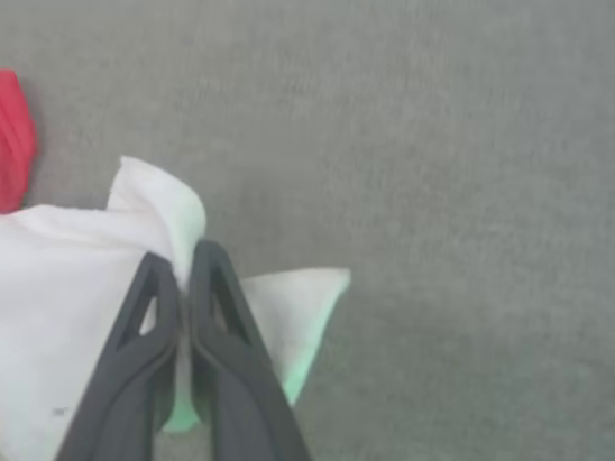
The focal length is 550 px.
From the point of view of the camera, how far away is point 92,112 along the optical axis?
26.0cm

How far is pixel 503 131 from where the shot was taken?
265 millimetres

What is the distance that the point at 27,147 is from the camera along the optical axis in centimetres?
23.9

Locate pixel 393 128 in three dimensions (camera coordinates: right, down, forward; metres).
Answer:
(0.038, -0.046, 0.263)

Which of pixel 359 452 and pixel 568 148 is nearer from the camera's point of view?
pixel 359 452

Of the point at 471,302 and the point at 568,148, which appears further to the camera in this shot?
the point at 568,148

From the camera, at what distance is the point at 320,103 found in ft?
0.875

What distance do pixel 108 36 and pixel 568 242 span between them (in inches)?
9.28

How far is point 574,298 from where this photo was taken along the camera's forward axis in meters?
0.239

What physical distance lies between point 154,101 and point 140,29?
0.052 metres

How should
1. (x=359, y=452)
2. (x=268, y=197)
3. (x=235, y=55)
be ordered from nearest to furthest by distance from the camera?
(x=359, y=452) < (x=268, y=197) < (x=235, y=55)

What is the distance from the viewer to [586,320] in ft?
0.776

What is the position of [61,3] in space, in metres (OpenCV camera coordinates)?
(-0.141, -0.132, 0.292)

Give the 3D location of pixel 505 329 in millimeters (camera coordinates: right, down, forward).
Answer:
(71, 36, 233)

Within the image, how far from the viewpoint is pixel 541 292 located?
23.9 cm

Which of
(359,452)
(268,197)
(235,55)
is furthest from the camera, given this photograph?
(235,55)

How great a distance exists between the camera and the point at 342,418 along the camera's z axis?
0.219m

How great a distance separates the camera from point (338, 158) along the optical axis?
0.838 ft

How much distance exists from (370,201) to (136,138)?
11.1cm

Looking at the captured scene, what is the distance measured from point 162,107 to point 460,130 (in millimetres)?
137

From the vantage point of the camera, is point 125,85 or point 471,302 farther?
point 125,85

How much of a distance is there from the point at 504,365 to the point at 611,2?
0.196 m

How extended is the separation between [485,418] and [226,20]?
8.45 inches
